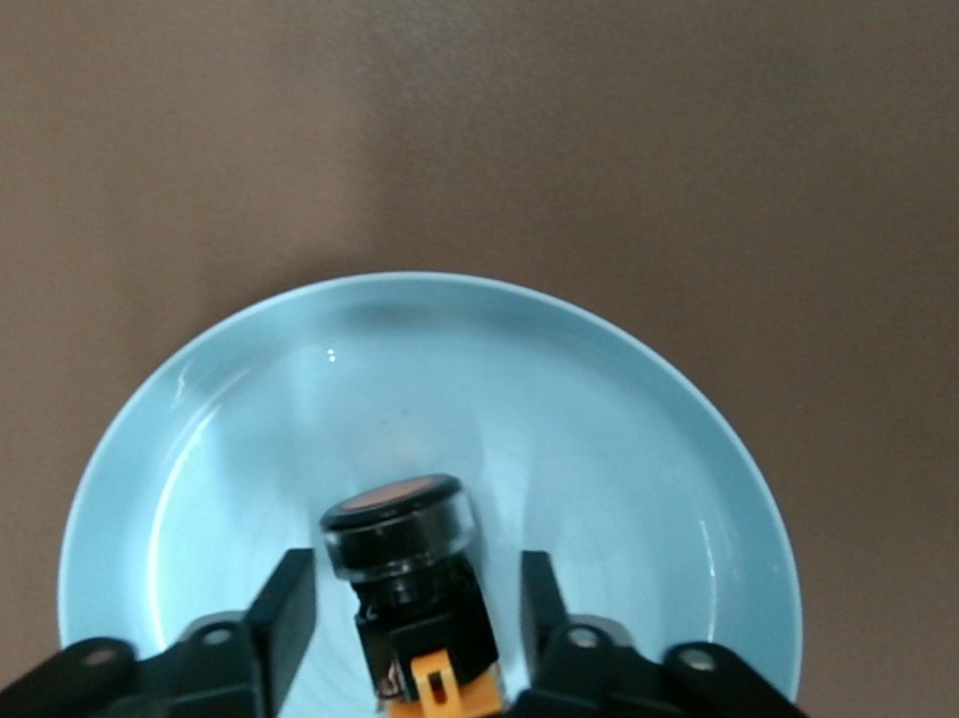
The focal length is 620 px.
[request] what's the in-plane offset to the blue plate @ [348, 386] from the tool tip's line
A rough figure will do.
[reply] 0.02 meters left, 0.06 meters up
